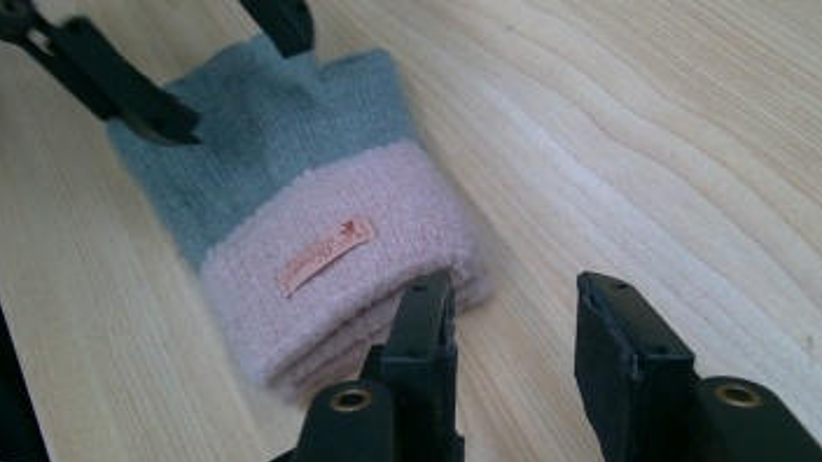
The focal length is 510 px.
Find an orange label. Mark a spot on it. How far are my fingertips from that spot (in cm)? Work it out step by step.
Where the fingertips would meet: pixel (512, 318), depth ~ 11.2 cm
Orange label: pixel (351, 234), depth ~ 14.6 cm
Forward = object depth - fingertip depth = 14.6 - 11.2 = 3.4 cm
Right of the fingertips ~ -4.4 cm
Down from the fingertips ~ -2.2 cm
Total distance = sqrt(forward**2 + right**2 + down**2) = sqrt(3.4**2 + (-4.4)**2 + (-2.2)**2) = 6.0 cm
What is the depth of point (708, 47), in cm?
19.6
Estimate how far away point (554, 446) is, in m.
0.149
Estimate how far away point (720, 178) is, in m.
0.174
